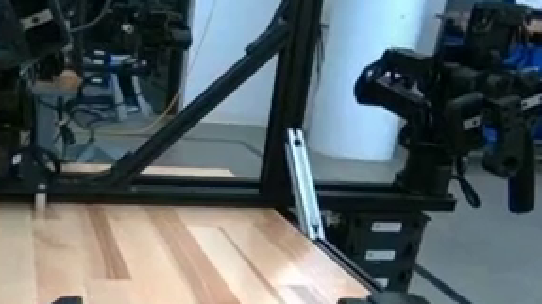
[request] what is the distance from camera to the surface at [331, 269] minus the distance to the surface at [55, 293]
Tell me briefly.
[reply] 160 millimeters farther.
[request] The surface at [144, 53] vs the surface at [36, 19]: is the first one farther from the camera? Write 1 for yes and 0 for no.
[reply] 1
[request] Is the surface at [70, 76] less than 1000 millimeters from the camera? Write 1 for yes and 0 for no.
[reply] 0
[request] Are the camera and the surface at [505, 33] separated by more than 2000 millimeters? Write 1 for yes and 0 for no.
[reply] 0
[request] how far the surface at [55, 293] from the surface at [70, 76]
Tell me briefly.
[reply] 1606 millimeters
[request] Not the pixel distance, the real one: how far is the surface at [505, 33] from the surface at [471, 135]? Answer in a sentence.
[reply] My estimate is 133 millimeters.
